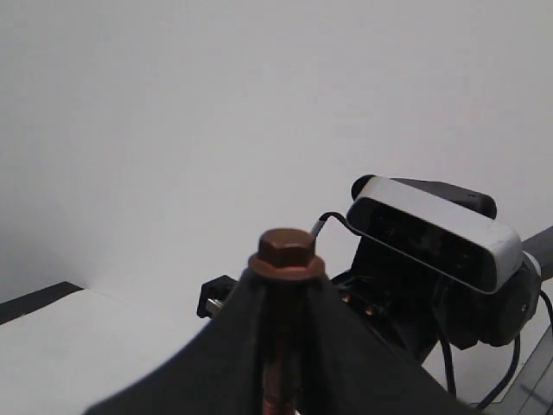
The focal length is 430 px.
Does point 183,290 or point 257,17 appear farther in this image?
point 183,290

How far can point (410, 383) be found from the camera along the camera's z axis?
6.8 centimetres

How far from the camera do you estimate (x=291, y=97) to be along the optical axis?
67.6cm

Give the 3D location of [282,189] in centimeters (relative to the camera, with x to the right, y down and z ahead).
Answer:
(0.8, 0.1, 71.1)

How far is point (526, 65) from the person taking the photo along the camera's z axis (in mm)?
579

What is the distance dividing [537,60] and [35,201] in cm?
88.8

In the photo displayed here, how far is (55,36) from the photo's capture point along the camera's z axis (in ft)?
2.565

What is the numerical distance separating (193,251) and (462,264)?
2.104ft

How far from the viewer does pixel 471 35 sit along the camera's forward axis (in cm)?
59.0

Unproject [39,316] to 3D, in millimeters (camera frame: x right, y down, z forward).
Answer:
(-391, 211, 709)

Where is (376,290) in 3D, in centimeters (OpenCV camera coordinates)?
(5.1, 5.2, 21.8)

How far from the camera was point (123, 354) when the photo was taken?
2.199 feet

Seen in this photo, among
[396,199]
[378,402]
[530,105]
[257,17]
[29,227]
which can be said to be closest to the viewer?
[378,402]

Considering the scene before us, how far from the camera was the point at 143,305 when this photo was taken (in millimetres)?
825

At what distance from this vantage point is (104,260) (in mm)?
832

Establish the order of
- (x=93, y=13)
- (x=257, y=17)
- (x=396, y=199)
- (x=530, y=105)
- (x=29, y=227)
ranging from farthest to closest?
1. (x=29, y=227)
2. (x=93, y=13)
3. (x=257, y=17)
4. (x=530, y=105)
5. (x=396, y=199)

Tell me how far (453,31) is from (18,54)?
0.759 m

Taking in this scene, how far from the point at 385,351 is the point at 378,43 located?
608mm

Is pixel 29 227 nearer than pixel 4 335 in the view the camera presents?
No

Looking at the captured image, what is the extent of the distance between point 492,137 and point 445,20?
17.6 cm

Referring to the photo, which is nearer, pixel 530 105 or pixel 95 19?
pixel 530 105

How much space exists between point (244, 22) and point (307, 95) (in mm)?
152

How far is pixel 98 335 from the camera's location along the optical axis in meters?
0.702
